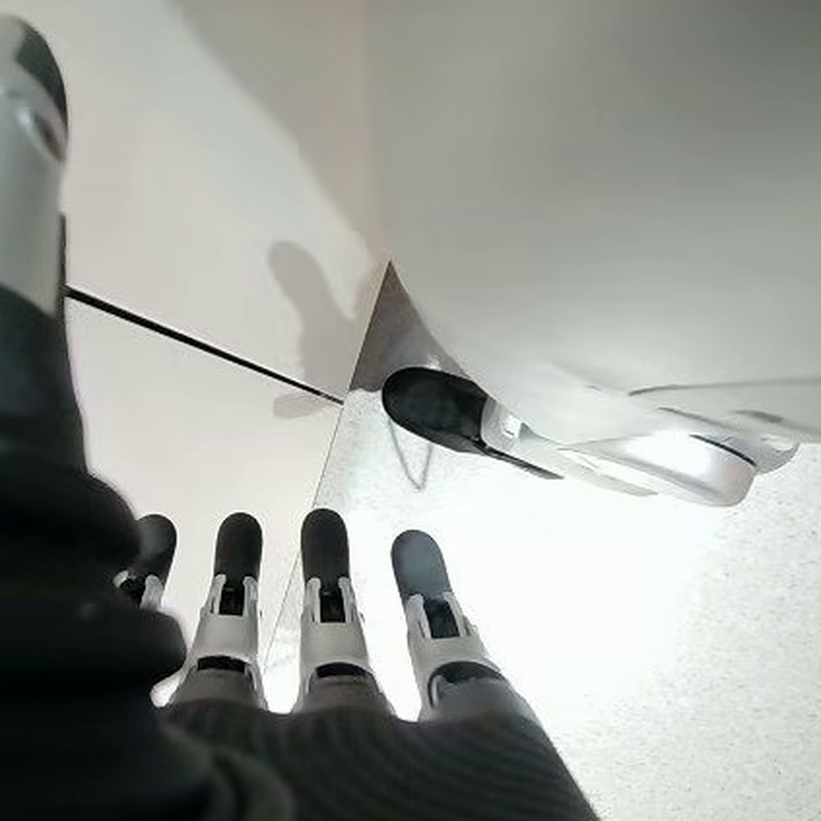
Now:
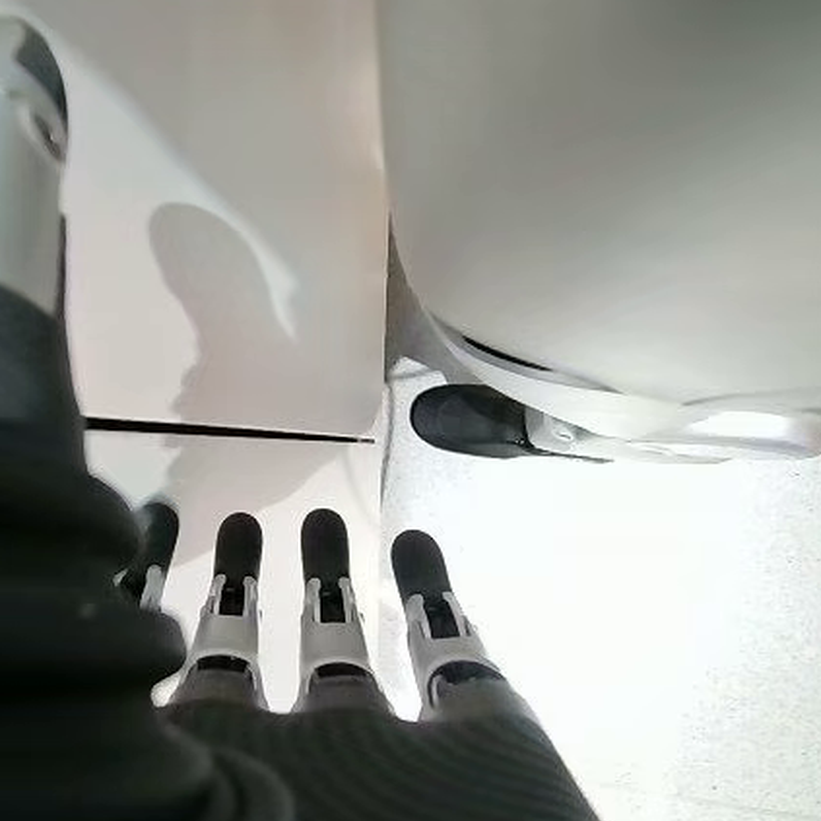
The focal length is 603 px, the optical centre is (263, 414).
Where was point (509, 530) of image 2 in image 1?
[442, 519]
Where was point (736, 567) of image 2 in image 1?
[641, 607]
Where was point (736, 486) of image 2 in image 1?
[665, 532]
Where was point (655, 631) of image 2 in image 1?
[547, 645]
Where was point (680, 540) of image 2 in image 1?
[597, 569]
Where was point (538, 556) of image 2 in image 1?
[462, 549]
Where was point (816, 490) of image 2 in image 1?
[739, 555]
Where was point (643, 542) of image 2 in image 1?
[562, 562]
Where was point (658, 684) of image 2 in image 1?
[536, 692]
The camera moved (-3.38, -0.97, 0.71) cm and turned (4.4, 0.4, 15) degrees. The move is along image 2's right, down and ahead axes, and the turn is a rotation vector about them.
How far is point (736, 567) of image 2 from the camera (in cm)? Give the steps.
Match in image 1: (641, 607)
Lens distortion: too large to triangulate
Estimated depth ≈ 50.2 cm
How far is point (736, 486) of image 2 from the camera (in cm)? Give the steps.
Match in image 1: (665, 532)
Lens distortion: too large to triangulate
Estimated depth ≈ 50.0 cm
